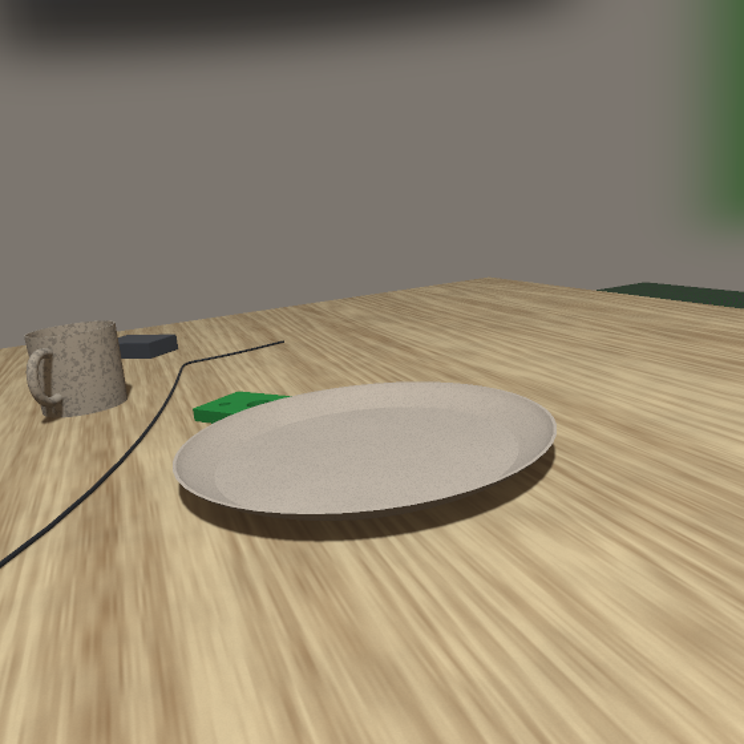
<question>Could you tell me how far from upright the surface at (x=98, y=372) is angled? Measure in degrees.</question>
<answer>1</answer>
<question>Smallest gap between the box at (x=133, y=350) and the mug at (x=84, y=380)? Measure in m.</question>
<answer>0.180</answer>
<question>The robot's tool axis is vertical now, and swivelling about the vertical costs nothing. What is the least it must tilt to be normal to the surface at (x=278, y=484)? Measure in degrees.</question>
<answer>0</answer>
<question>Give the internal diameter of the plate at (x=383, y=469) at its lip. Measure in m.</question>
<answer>0.259</answer>
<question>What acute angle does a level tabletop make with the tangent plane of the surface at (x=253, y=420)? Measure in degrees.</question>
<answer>33</answer>
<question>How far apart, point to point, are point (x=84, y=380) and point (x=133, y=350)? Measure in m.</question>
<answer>0.277</answer>
